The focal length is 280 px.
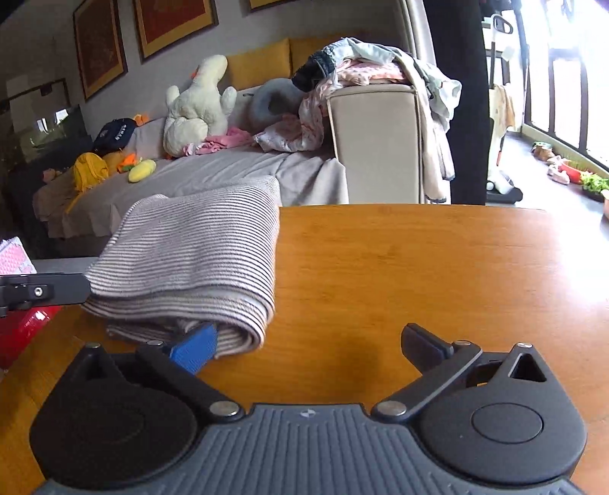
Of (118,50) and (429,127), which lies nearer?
(429,127)

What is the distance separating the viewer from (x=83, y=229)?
51.25 inches

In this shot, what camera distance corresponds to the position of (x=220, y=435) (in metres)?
0.047

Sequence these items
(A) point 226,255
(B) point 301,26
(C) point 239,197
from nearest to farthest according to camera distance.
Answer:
1. (A) point 226,255
2. (C) point 239,197
3. (B) point 301,26

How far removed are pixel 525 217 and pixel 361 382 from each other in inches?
10.85

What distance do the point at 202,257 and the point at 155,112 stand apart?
2.106 m

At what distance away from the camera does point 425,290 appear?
202 mm

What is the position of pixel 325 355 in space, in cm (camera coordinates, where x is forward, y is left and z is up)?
(17.2, -1.1, -6.2)

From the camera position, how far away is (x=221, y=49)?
1.342 m

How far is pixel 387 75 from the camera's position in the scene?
65.4 centimetres

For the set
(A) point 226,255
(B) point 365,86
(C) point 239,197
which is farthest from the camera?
(B) point 365,86

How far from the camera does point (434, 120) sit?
867 mm

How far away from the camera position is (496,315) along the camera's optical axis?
16.7cm

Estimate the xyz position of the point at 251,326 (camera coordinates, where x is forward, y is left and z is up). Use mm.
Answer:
(159, 33, -40)

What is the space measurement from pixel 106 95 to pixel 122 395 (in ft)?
9.012

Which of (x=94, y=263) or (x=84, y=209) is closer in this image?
(x=94, y=263)

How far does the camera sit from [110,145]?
4.991 ft

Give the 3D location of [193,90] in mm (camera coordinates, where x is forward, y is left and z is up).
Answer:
(1239, 612, 890)

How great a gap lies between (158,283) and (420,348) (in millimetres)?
165

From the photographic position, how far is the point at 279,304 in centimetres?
21.9

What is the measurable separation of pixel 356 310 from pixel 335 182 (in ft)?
2.055

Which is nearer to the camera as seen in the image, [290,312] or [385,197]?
[290,312]

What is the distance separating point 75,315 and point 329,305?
295 mm
